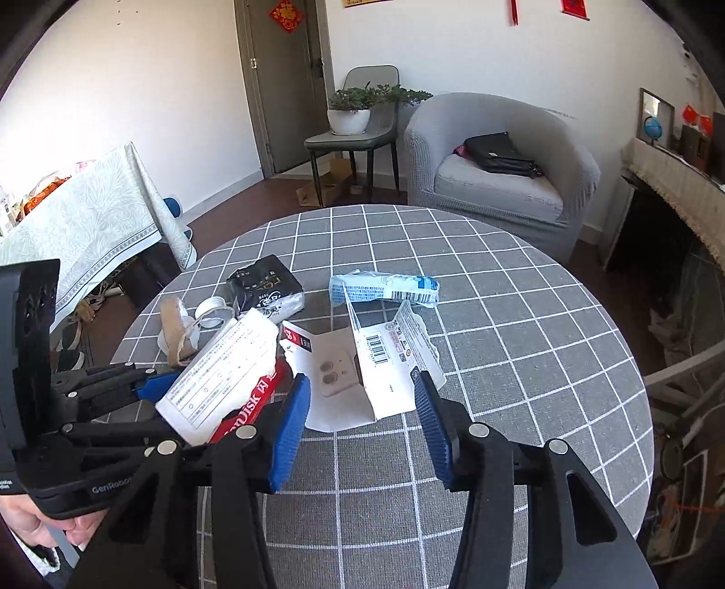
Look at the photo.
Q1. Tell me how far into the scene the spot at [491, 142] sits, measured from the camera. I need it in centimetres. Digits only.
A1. 98.7

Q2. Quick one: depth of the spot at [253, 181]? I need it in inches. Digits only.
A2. 83.3

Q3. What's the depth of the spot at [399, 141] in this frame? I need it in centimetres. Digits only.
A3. 138.7

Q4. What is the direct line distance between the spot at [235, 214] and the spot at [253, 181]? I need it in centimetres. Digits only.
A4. 63.7

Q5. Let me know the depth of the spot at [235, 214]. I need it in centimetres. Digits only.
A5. 168.8

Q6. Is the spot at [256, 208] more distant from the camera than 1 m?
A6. Yes.

